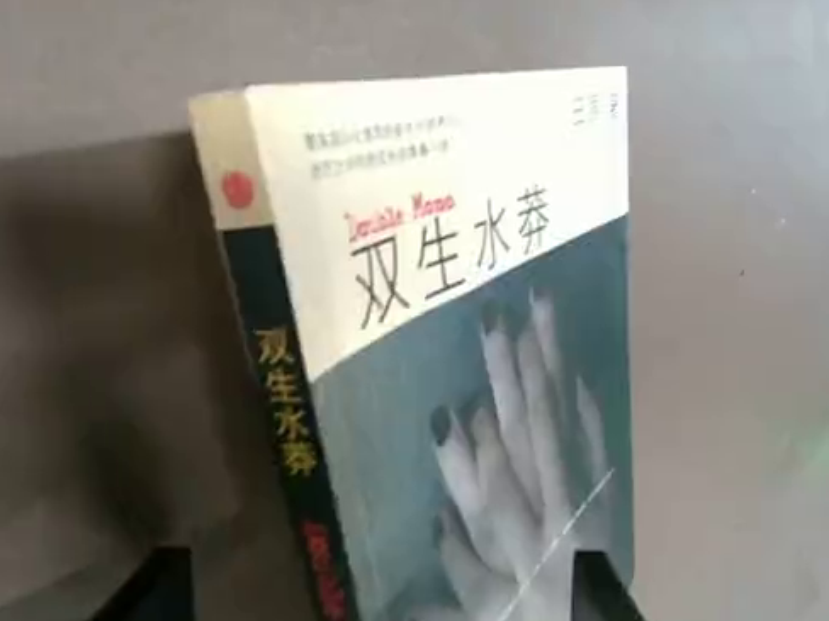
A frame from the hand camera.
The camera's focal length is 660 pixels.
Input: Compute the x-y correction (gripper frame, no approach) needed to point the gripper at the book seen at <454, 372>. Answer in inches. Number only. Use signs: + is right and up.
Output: (0.6, 1.7)
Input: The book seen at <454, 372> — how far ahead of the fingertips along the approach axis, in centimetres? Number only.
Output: 0.7
